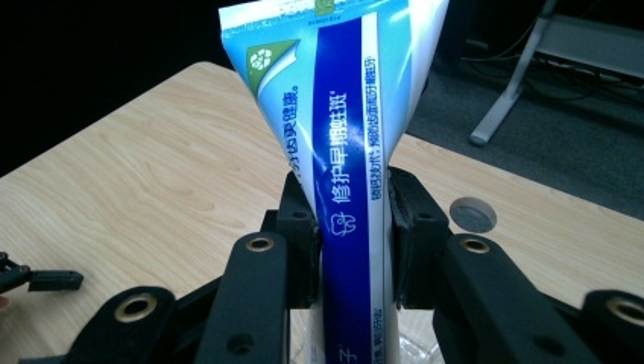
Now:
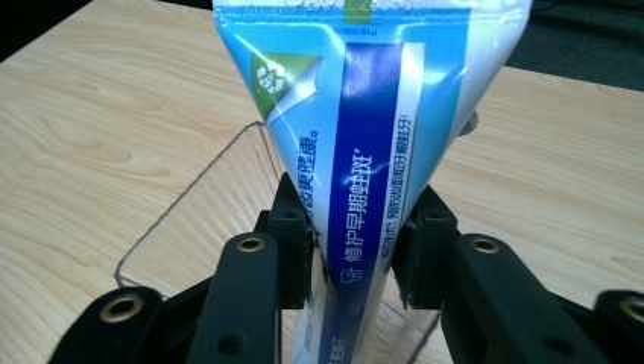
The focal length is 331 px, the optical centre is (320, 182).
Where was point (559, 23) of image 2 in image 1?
[586, 115]
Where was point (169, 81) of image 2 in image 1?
[247, 147]
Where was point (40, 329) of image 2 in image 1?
hidden
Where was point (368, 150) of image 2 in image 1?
moved
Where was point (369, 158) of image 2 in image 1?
moved
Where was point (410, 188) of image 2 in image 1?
moved
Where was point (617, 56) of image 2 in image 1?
[640, 154]
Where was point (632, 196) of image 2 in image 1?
hidden
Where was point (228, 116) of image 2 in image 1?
hidden
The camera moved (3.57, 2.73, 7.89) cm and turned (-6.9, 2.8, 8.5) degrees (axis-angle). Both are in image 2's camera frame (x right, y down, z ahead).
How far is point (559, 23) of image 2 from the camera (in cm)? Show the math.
Same point in image 1: (586, 115)
Lens distortion: small
Without the rotation = (586, 115) rotated by (6.9, -2.8, -8.5) degrees = (554, 38)
Parallax in y = 38 - 23 = 15 px
Pixels from centre = 38 - 182 = -144 px
Depth = (focal length * move down - pixels from centre * move ahead) / parallax = (331 * 2.73 - (-144) * 7.89) / 15 = (903.63 - (-1136.16)) / 15 = 2039.79 / 15 = 136.0 cm
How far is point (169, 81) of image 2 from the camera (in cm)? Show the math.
Same point in image 1: (247, 147)
Lens distortion: small
Without the rotation = (247, 147) rotated by (6.9, -2.8, -8.5) degrees = (221, 118)
Parallax in x = 221 - 169 = 52 px
Pixels from centre = 221 - 320 = -99 px
Depth = (focal length * move right - pixels from centre * move ahead) / parallax = (331 * 3.57 - (-99) * 7.89) / 52 = (1181.67 - (-781.11)) / 52 = 1962.78 / 52 = 37.7 cm
